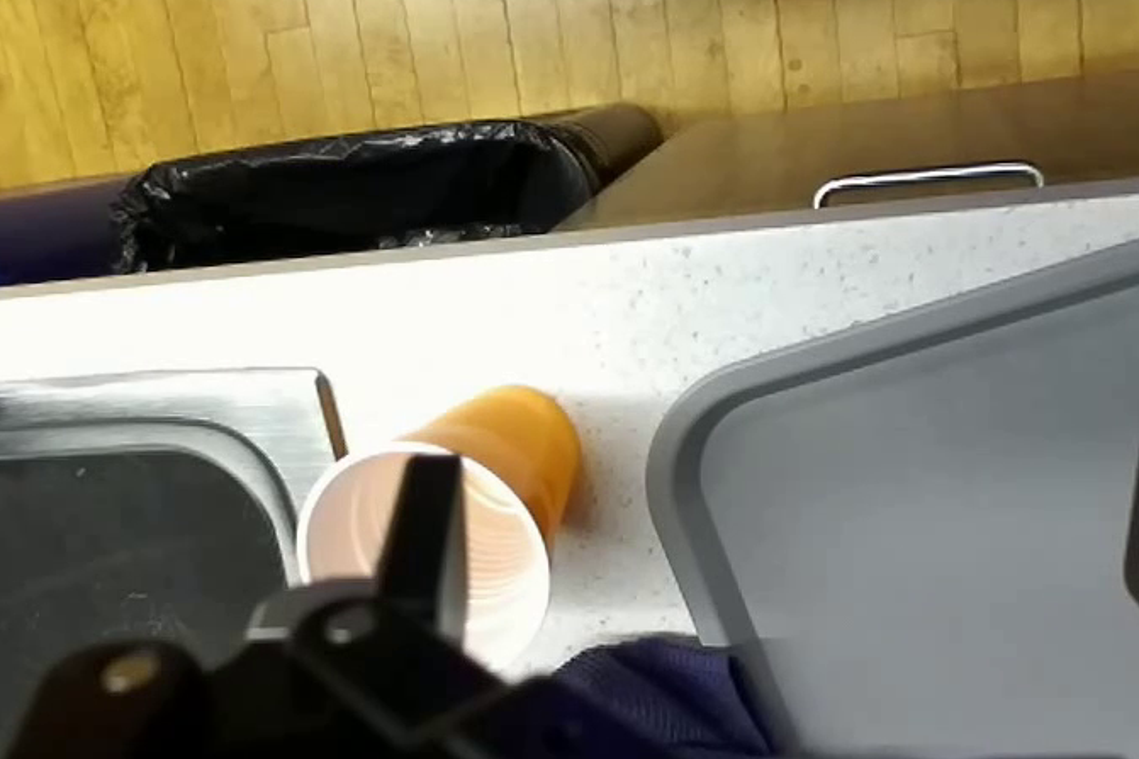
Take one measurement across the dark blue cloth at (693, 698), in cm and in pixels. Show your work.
Physical size ≈ 8.1 cm
Edge pixels: (607, 645), (773, 748)
Size in the image = √((773 − 607)² + (748 − 645)²) = 195 px
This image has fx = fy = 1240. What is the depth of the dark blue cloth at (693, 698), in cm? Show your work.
Depth = focal length × physical size / size in the image = 1240 × 8.1 / 195 = 51.5 cm
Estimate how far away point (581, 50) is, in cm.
134.7
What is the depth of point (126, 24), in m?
1.465
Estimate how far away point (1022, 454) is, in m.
0.483
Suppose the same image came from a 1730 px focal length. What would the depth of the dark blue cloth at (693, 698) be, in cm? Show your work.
Depth = focal length × physical size / size in the image = 1730 × 8.1 / 195 = 71.9 cm
